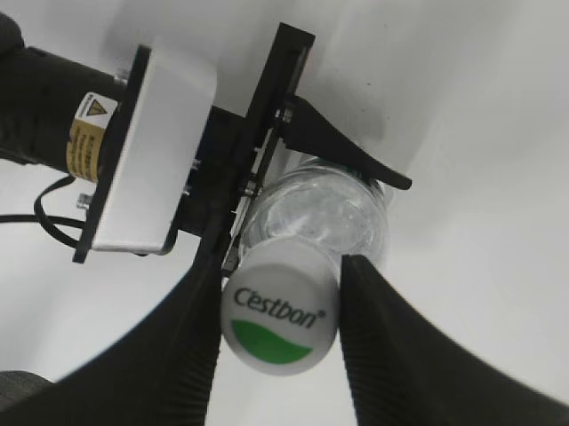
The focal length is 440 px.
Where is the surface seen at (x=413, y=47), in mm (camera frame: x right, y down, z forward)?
(72, -85, 249)

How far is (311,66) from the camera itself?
10.26 inches

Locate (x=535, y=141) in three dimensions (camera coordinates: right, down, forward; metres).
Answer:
(0.138, -0.030, 0.244)

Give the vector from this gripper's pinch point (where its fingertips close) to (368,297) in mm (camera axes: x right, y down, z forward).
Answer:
(19, -4, -28)

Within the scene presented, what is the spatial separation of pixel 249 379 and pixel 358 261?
0.753 feet

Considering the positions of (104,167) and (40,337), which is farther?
(40,337)

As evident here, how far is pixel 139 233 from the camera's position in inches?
5.32

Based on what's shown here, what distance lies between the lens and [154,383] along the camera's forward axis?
0.214ft

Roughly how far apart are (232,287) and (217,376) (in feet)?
0.794

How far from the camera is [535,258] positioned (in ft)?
0.829

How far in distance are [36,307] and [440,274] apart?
0.297 metres

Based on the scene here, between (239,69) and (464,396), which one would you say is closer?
(464,396)

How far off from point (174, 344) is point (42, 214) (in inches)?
8.39

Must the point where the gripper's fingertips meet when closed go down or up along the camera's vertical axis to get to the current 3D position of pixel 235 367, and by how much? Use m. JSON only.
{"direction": "down", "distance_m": 0.095}

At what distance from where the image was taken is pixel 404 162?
261mm

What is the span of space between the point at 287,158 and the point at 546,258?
160 mm

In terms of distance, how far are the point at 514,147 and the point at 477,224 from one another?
48 mm

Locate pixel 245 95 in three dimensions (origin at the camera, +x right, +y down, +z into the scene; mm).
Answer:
(-25, -63, 270)

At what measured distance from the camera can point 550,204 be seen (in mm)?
247

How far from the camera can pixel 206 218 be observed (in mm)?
194

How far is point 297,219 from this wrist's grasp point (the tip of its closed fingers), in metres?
0.036

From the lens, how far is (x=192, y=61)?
0.431 ft

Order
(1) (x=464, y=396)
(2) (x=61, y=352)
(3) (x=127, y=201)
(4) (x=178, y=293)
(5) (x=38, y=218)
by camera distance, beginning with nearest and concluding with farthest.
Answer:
(1) (x=464, y=396), (4) (x=178, y=293), (3) (x=127, y=201), (5) (x=38, y=218), (2) (x=61, y=352)

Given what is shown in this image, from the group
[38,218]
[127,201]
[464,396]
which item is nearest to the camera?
[464,396]

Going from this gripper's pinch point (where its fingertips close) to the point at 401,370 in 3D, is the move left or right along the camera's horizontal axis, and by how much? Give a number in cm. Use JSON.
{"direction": "right", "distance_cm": 1.9}

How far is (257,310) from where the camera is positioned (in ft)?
0.321

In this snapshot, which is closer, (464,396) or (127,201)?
(464,396)
